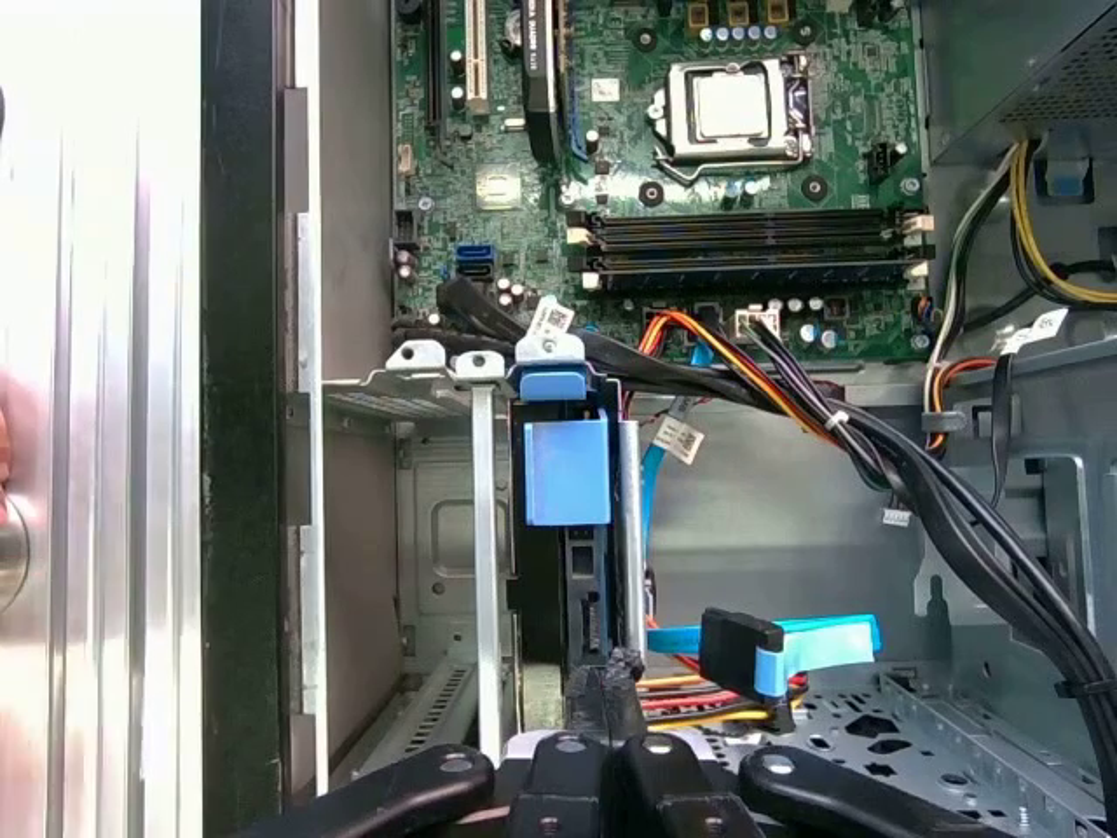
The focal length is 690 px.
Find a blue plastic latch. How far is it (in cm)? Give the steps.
Location: (564, 453)
Endpoints: (564, 421), (568, 524)
Size in the image = √((568 - 564)² + (524 - 421)²) = 103 px
True size ≈ 2.6 cm
Depth = focal length × true size / size in the image = 690 × 2.6 / 103 = 17.4 cm
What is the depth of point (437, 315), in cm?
31.2
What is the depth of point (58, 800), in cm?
33.3
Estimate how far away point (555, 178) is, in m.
0.322
